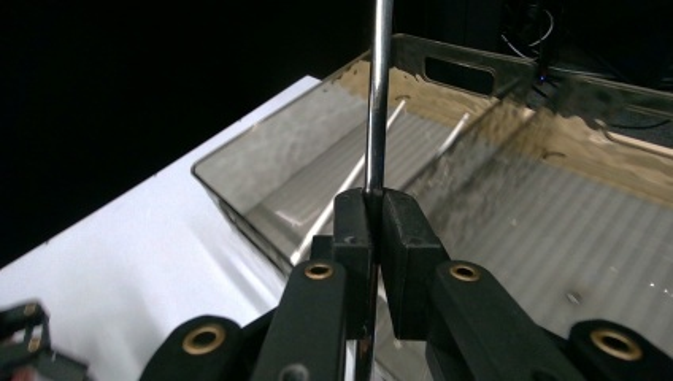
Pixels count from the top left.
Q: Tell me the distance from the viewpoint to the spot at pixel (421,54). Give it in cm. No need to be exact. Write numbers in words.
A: Thirty-six centimetres
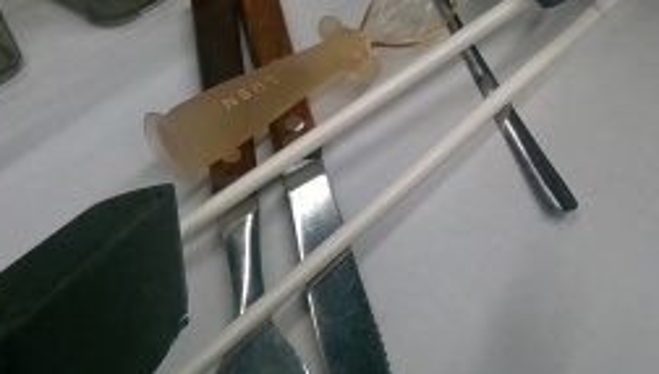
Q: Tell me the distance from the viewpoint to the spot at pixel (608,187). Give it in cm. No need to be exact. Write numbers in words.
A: Eighteen centimetres
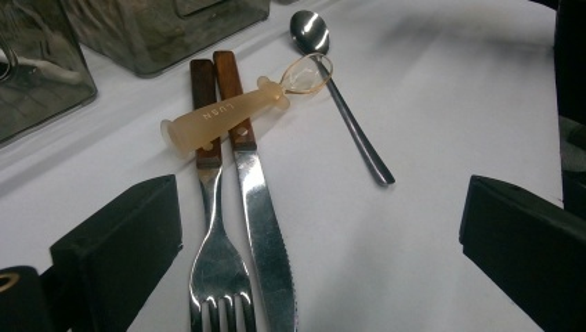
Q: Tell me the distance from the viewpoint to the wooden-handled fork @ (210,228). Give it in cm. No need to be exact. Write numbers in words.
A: Fourteen centimetres
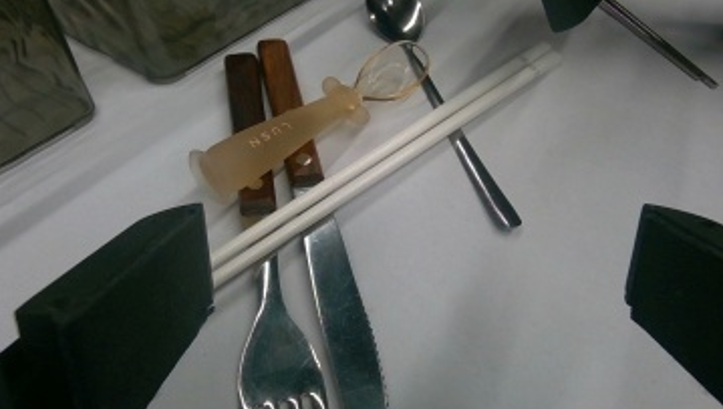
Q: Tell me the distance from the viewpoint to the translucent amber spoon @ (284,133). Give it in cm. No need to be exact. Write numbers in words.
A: Seventeen centimetres
